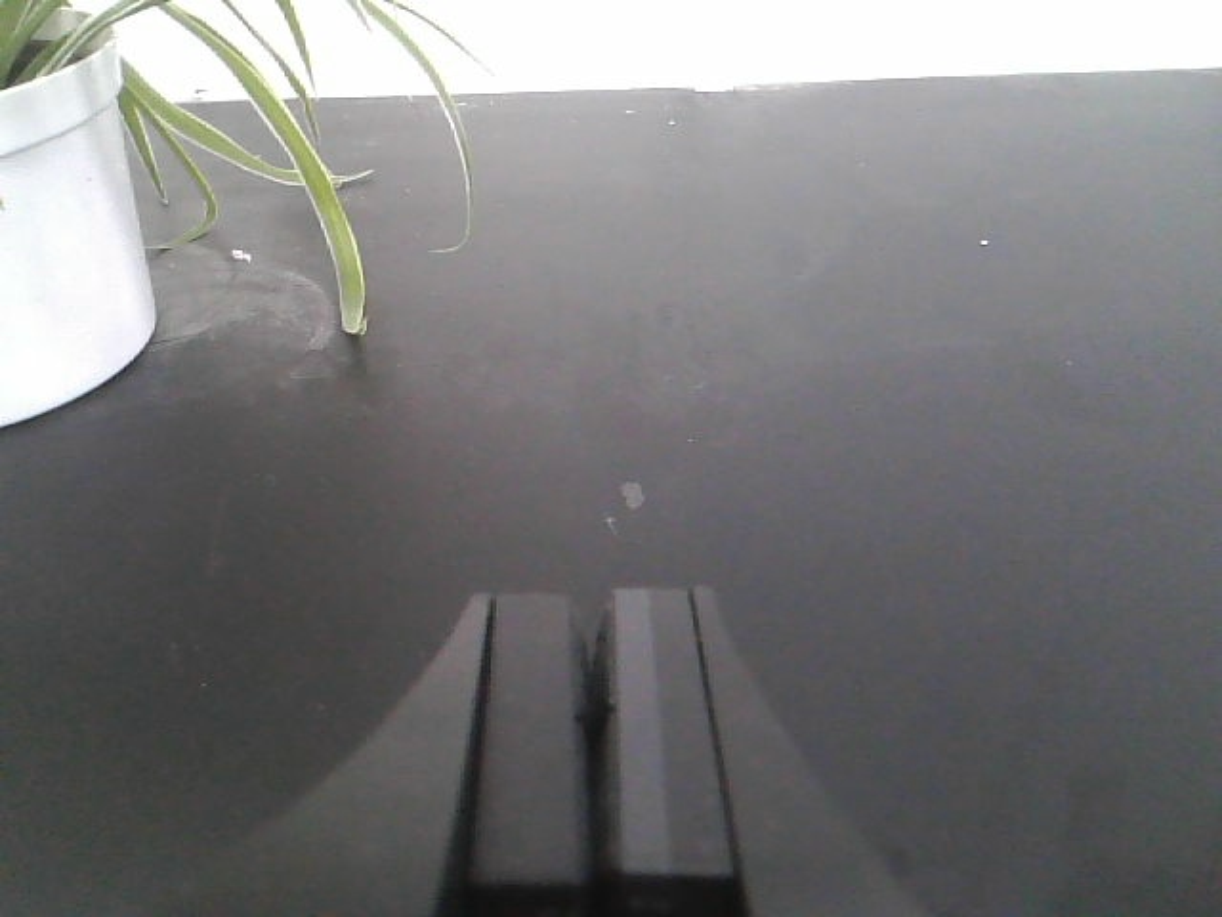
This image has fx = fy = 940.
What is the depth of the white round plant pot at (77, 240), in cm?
38.3
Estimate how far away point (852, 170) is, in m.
0.585
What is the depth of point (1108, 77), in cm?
71.1
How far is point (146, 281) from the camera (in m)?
0.434
